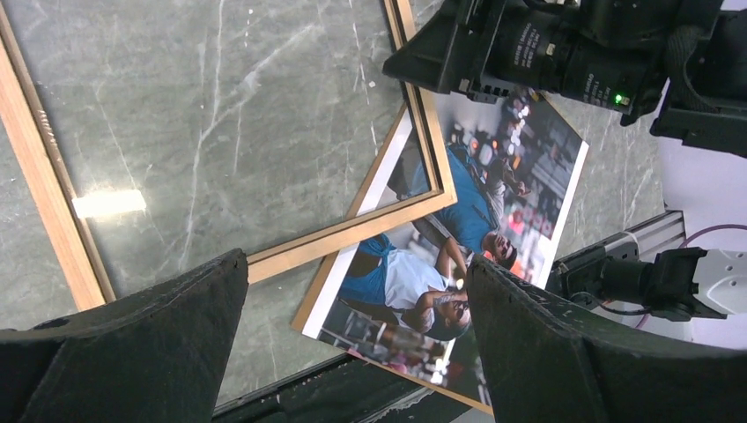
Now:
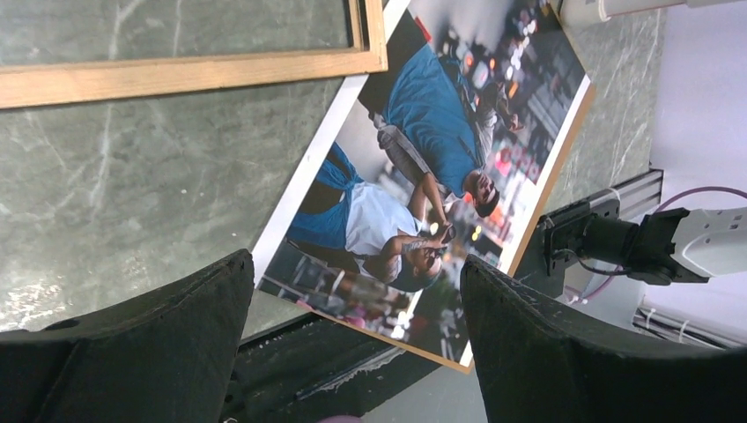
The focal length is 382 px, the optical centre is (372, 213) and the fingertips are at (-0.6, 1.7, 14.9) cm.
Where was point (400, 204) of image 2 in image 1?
[428, 264]
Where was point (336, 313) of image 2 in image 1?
[381, 359]
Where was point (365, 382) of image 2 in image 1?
[396, 420]
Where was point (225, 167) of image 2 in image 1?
[274, 236]
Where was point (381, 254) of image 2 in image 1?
[416, 307]
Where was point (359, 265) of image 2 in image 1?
[398, 318]
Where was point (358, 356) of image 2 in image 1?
[390, 395]
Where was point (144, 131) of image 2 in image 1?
[215, 213]
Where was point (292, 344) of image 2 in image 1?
[330, 382]
